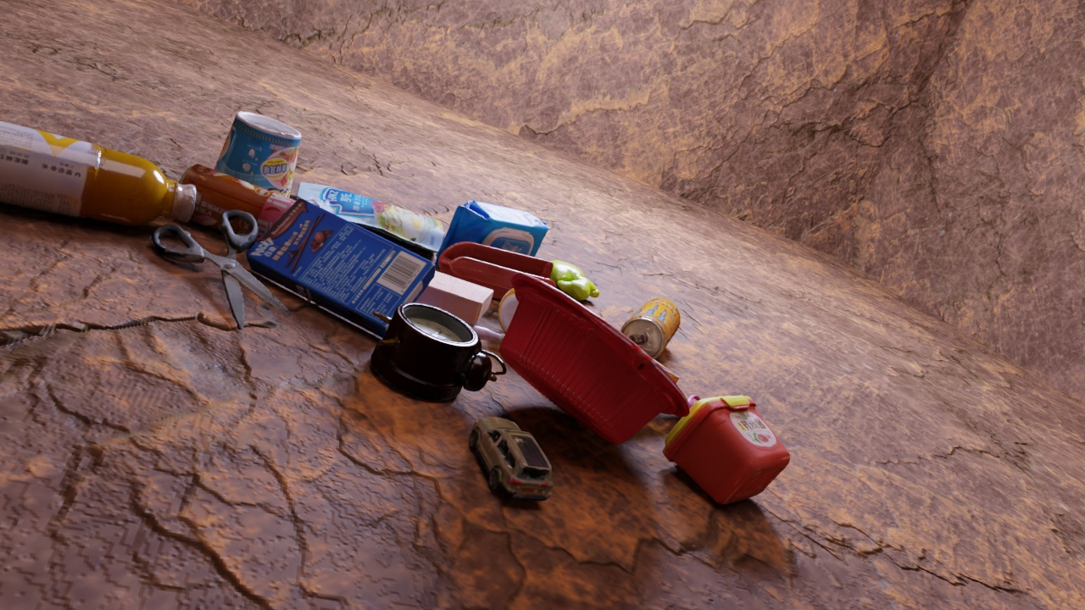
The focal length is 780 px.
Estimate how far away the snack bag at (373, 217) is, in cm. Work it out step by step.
Opposite edges: (299, 185), (443, 238)
Physical size parallel to the image plane ~ 20.1 cm
Size in pixels = sqrt((443 - 299)**2 + (238 - 185)**2) = 153 px
Distance from the camera = focal length * physical size / size in pixels = 780 * 20.1 / 153 = 102.5 cm
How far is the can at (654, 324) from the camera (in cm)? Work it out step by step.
Opposite edges: (672, 302), (636, 344)
Physical size parallel to the image plane ~ 7.2 cm
Size in pixels = sqrt((672 - 636)**2 + (344 - 302)**2) = 55 px
Distance from the camera = focal length * physical size / size in pixels = 780 * 7.2 / 55 = 102.1 cm
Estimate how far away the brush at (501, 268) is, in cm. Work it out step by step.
Opposite edges: (441, 252), (549, 278)
Physical size parallel to the image plane ~ 13.4 cm
Size in pixels = sqrt((549 - 441)**2 + (278 - 252)**2) = 111 px
Distance from the camera = focal length * physical size / size in pixels = 780 * 13.4 / 111 = 94.2 cm
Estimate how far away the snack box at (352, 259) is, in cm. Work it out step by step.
Opposite edges: (270, 225), (414, 301)
Physical size parallel to the image plane ~ 15.5 cm
Size in pixels = sqrt((414 - 270)**2 + (301 - 225)**2) = 163 px
Distance from the camera = focal length * physical size / size in pixels = 780 * 15.5 / 163 = 74.2 cm
